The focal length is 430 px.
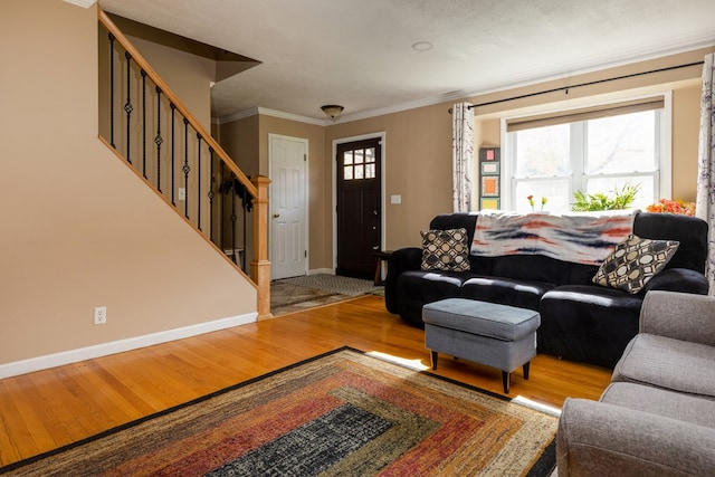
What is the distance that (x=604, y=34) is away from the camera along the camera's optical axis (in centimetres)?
351

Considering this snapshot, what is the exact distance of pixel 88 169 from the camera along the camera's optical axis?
294 cm

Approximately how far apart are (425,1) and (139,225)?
8.60 feet

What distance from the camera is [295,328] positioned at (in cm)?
374

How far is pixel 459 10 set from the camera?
10.2ft

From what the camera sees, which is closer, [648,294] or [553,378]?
[648,294]

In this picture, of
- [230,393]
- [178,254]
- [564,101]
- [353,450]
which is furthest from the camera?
[564,101]

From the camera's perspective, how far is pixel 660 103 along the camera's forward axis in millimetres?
3998

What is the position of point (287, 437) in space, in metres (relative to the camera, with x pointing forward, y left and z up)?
(1.93, 0.31, -0.90)

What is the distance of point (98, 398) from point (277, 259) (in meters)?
4.05

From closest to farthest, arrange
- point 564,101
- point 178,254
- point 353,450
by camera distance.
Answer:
point 353,450, point 178,254, point 564,101

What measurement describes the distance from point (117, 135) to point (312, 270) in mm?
3581

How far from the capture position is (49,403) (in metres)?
2.30

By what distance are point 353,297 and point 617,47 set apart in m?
3.59

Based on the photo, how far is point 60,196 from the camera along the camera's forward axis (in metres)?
2.82

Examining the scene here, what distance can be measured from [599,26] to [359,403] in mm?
3351

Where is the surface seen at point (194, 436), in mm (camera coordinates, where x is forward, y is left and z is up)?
(1960, 743, -904)

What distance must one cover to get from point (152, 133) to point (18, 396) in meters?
2.62

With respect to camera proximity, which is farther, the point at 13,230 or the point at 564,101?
the point at 564,101

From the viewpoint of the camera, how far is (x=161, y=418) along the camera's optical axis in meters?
2.13

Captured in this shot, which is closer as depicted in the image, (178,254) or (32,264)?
(32,264)

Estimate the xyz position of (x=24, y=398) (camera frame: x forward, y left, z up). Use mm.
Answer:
(2363, 1839, -881)

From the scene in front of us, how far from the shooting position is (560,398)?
2.37 m
